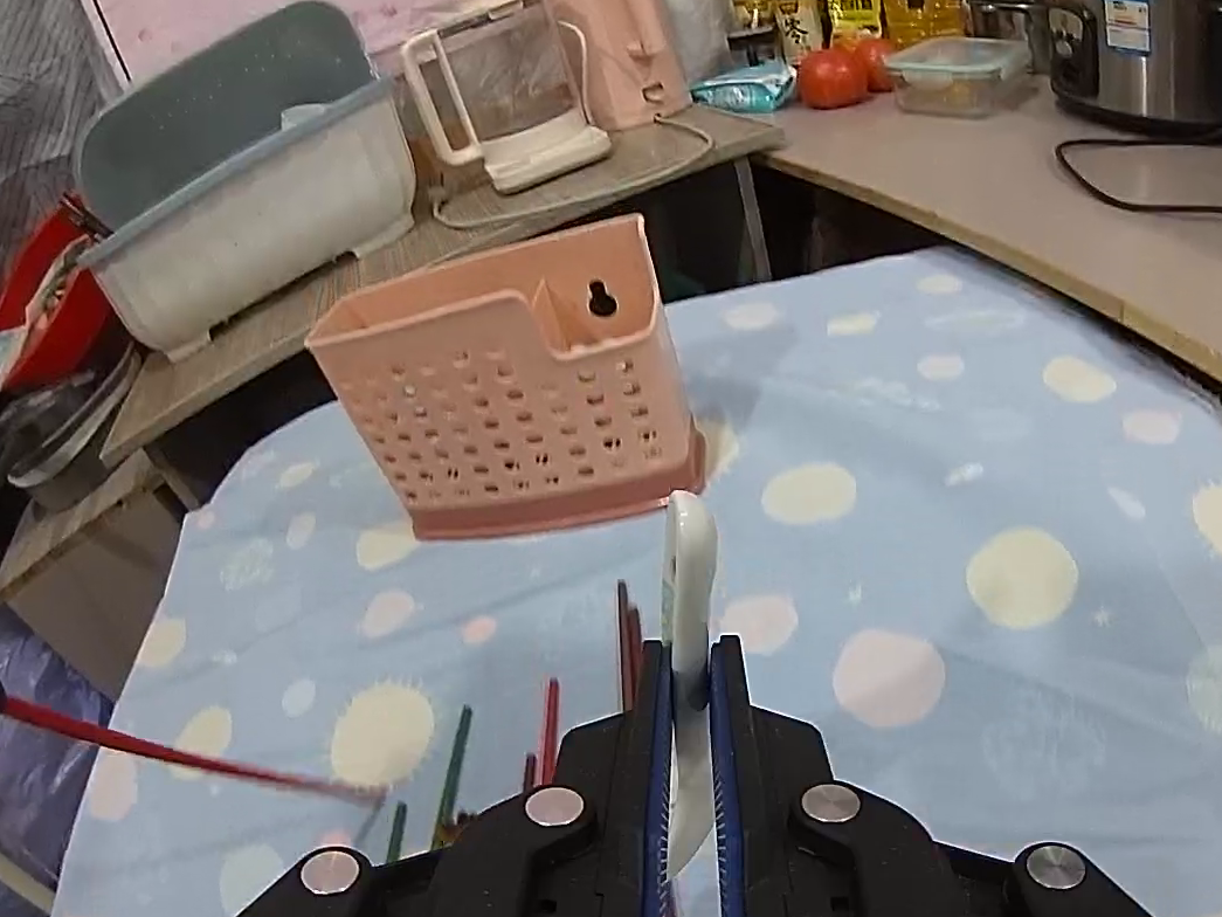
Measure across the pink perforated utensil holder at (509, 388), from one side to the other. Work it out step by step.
Actual span ≈ 16.1 cm
Edge pixels: (467, 258), (543, 529)
Span in the image = √((543 − 467)² + (529 − 258)²) = 281 px
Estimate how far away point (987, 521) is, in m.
0.34
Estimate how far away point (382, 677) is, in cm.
35.3
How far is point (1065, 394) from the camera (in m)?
0.40
